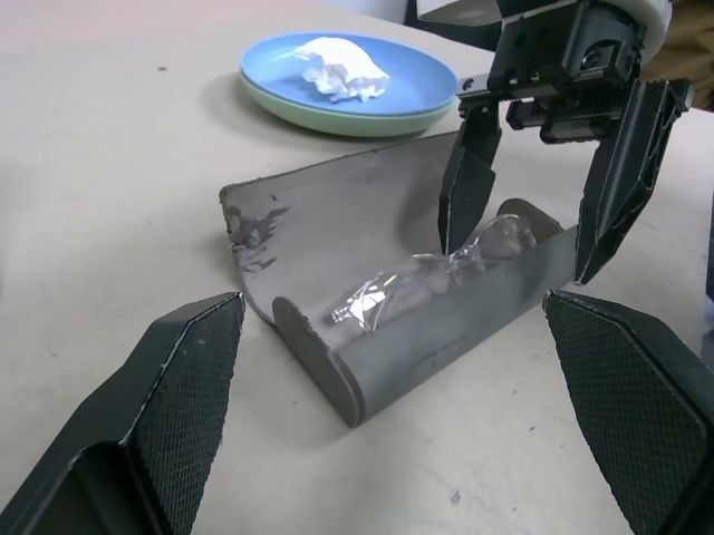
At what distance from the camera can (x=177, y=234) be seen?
21.8 centimetres

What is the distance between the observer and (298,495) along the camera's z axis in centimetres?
13.2

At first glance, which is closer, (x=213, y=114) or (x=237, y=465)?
(x=237, y=465)

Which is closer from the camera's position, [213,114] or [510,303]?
[510,303]

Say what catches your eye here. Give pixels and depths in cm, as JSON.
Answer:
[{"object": "crumpled white tissue", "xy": [333, 67], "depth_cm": 34.8}, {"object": "grey case", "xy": [368, 278], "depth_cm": 20.4}, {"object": "green plate", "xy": [334, 122], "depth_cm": 30.6}, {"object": "blue plate", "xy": [278, 61], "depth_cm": 39.9}]

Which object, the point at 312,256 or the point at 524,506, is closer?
the point at 524,506

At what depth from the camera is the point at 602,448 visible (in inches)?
3.13

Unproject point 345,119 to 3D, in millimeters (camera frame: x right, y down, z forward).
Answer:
(-7, -104, 302)

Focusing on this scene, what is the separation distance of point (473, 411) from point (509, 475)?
0.97 inches

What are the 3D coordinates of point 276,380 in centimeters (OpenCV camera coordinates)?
(-2.9, 4.1, 16.2)

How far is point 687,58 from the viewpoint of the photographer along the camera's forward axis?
0.840 m

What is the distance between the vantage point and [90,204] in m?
0.227

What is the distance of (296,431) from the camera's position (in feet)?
0.484

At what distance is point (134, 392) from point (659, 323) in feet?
0.283

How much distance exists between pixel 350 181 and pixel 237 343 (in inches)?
4.60

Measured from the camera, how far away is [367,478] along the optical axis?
0.139 metres

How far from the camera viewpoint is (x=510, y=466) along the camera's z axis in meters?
0.147

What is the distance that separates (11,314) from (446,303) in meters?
0.168
